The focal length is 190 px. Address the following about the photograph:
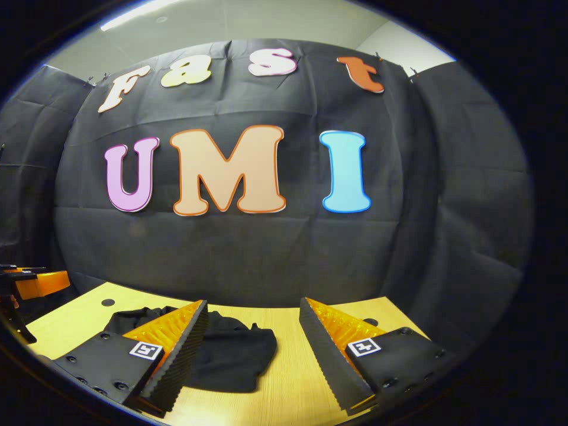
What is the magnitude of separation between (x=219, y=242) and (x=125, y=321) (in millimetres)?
374

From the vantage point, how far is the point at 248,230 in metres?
0.542

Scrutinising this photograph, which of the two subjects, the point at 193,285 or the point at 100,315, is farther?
the point at 193,285

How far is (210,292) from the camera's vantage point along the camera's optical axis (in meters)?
0.524

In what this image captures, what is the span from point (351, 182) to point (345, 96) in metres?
0.386

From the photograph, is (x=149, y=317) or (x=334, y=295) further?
(x=334, y=295)

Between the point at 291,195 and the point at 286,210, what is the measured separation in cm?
5.1

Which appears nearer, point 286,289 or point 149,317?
point 149,317

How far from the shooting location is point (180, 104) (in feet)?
1.768

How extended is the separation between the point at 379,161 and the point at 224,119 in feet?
1.713

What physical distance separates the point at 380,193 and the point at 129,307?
87.6 cm

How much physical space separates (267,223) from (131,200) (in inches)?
18.40

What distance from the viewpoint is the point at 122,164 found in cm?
50.8

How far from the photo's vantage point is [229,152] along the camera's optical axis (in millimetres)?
541

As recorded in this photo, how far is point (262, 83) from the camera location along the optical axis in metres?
0.565

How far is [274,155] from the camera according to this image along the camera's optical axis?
1.787 ft

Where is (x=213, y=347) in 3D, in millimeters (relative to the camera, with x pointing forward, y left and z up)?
(272, 124, -295)

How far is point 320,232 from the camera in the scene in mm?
560

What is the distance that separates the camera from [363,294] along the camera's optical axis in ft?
1.858

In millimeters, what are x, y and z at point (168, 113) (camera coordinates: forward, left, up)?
(531, 389, 427)

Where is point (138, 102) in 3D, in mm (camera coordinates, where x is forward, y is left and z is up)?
(511, 558, 555)
